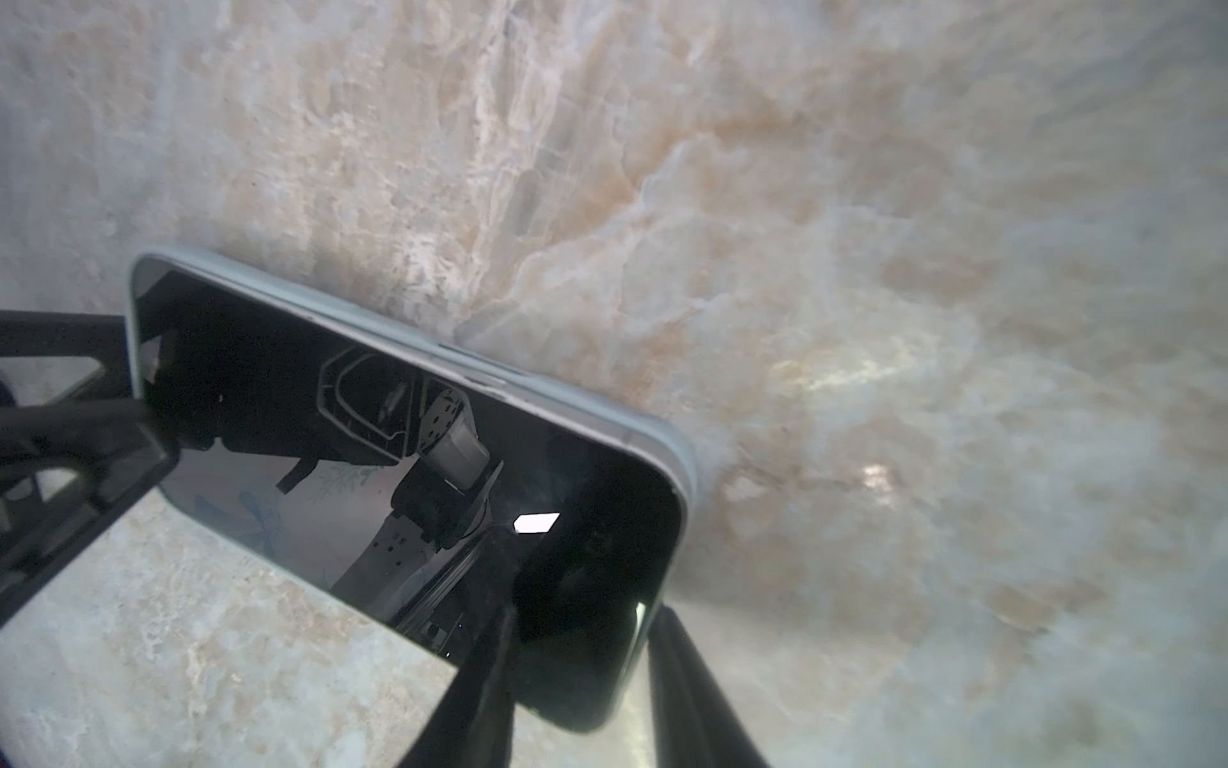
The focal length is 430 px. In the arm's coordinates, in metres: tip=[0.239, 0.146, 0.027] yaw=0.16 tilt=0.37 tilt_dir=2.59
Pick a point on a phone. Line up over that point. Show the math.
Phone: pixel (411, 479)
Spot straight below the gripper: (583, 614)
Error right in the picture ≈ -0.042 m
Error up in the picture ≈ 0.027 m
Picture right, in the arm's axes = (cos(yaw), sin(yaw)) = (cos(0.16), sin(0.16)) = (0.987, 0.159)
Picture up, in the arm's axes = (-sin(yaw), cos(yaw)) = (-0.159, 0.987)
Move = error right * picture right + error up * picture up = -0.042 * (0.987, 0.159) + 0.027 * (-0.159, 0.987) = (-0.046, 0.020) m
New position = tip + move = (0.239, 0.146) + (-0.046, 0.020) = (0.193, 0.166) m
Length of the move = sqrt((-0.046)^2 + 0.020^2) = 0.050 m
Already lined up (within 0.02 m)? 0.050 >= 0.02, so no
